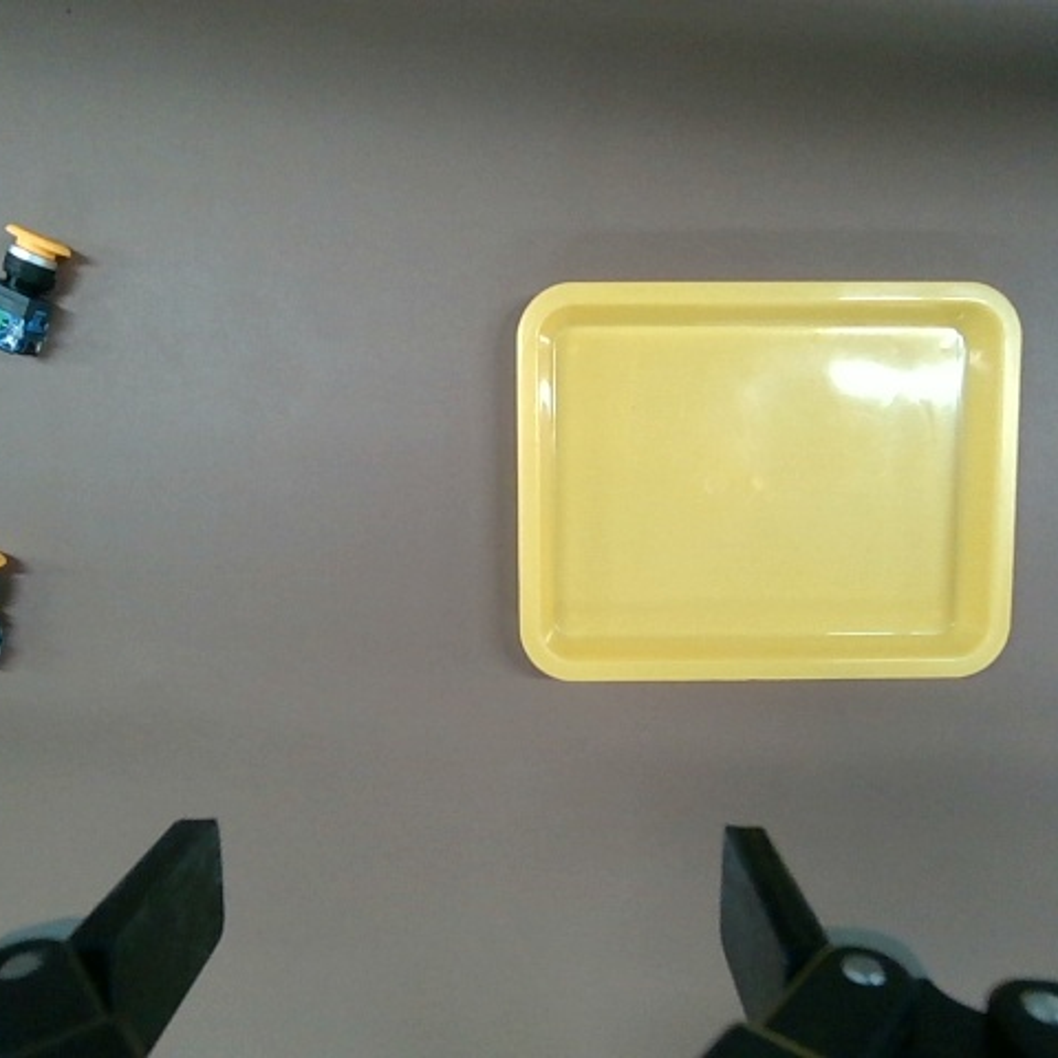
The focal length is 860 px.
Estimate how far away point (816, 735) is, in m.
0.606
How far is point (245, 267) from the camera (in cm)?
58.2
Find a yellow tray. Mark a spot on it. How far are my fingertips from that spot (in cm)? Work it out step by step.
Where the fingertips would meet: at (480, 843), depth: about 16.4 cm
Yellow tray: at (768, 468), depth: about 59.2 cm
Forward = object depth - fingertip depth = 59.2 - 16.4 = 42.8 cm
Right of the fingertips: about 17.1 cm
Down from the fingertips: about -10.4 cm
Straight-line distance = sqrt(forward^2 + right^2 + down^2) = sqrt(42.8^2 + 17.1^2 + (-10.4)^2) = 47.2 cm
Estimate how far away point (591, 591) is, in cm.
60.0
